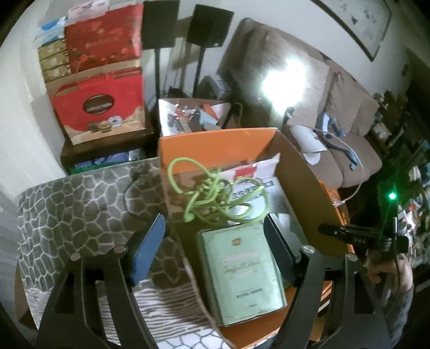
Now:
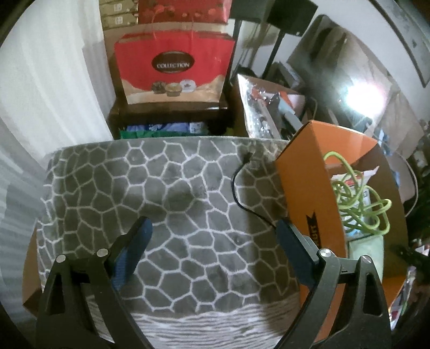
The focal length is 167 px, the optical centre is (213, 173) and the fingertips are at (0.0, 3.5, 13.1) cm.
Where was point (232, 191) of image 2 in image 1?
[124, 203]
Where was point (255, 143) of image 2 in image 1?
[144, 163]
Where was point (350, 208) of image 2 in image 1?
[209, 202]
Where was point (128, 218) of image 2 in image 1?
[65, 230]
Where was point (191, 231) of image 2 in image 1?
[99, 233]
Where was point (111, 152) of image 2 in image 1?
[54, 188]
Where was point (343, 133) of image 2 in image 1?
[212, 136]
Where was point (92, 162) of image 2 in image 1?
[44, 196]
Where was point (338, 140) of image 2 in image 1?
[206, 144]
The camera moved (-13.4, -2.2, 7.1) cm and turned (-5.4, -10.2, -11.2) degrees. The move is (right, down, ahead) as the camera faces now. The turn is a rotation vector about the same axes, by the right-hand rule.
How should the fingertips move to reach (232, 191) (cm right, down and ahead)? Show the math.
Same point in image 1: (124, 203)
Lens distortion: too large to triangulate
Depth by eye ≈ 20.7 cm
Right of the camera = (x − centre x) × depth ÷ focal length = (232 − 213) × 20.7 ÷ 167 = 2.4 cm
Down from the camera = (y − centre y) × depth ÷ focal length = (191 − 173) × 20.7 ÷ 167 = 2.2 cm
From the fingertips = (right, down, depth) − fingertips = (2.4, 2.2, 20.7) − (0.0, 3.5, 13.1) = (2.4, -1.3, 7.6) cm
Would the fingertips close on that exact spot? no
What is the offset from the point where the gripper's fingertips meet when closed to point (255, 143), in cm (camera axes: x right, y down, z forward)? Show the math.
Same point in image 1: (144, 163)
Lens distortion: too large to triangulate
Depth by eye ≈ 24.6 cm
Right of the camera ≈ 6.5 cm
Down from the camera ≈ -4.6 cm
From the fingertips = (right, down, depth) − fingertips = (6.5, -4.6, 24.6) − (0.0, 3.5, 13.1) = (6.5, -8.1, 11.5) cm
Would the fingertips close on that exact spot? no
